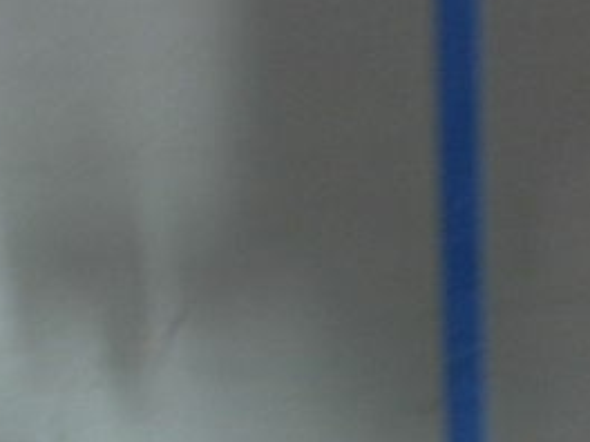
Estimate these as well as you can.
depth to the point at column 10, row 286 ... 0.244 metres.
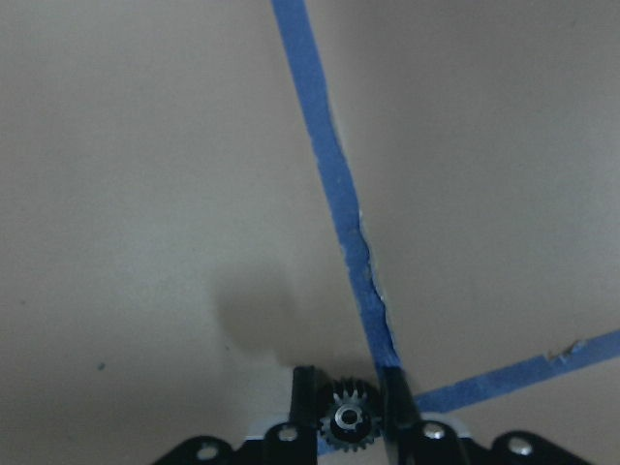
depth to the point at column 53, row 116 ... 0.142 metres.
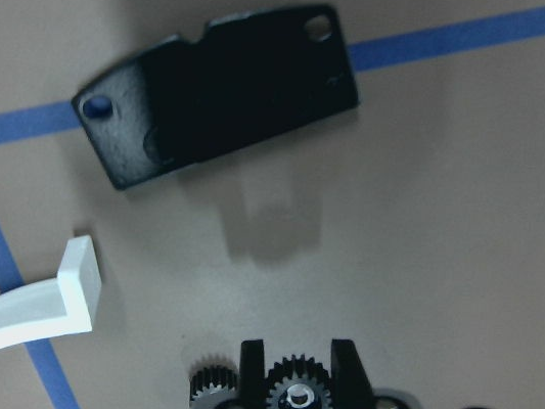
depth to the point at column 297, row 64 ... 0.153 metres.
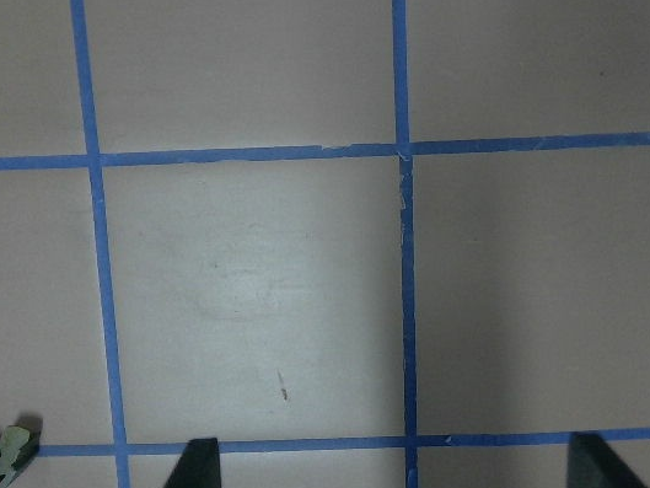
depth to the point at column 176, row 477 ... 0.125 metres.
